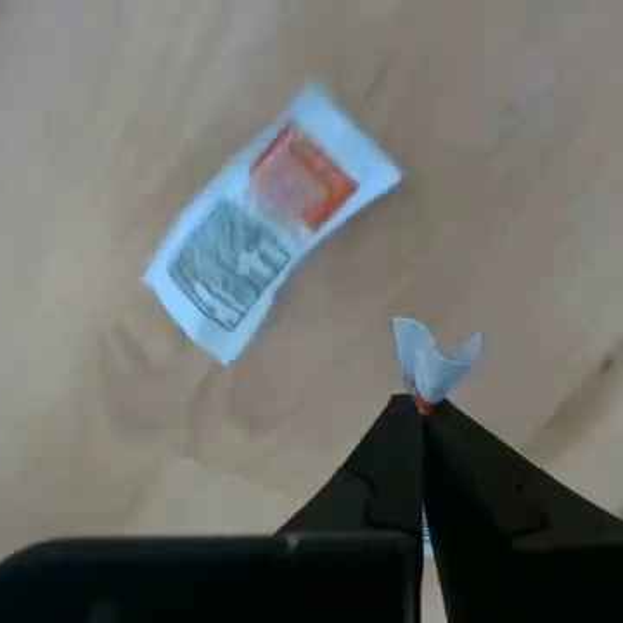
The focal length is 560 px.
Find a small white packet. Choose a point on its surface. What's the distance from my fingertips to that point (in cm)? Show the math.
Where the fingertips would meet: at (416, 415), depth: about 11.0 cm
Small white packet: at (312, 172), depth: about 12.3 cm
Ahead = object depth - fingertip depth = 12.3 - 11.0 = 1.3 cm
Right of the fingertips: about -2.2 cm
Down from the fingertips: about -5.1 cm
Straight-line distance = sqrt(ahead^2 + right^2 + down^2) = sqrt(1.3^2 + (-2.2)^2 + (-5.1)^2) = 5.7 cm
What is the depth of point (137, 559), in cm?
3.5
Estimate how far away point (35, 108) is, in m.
0.115
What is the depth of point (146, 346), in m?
0.144
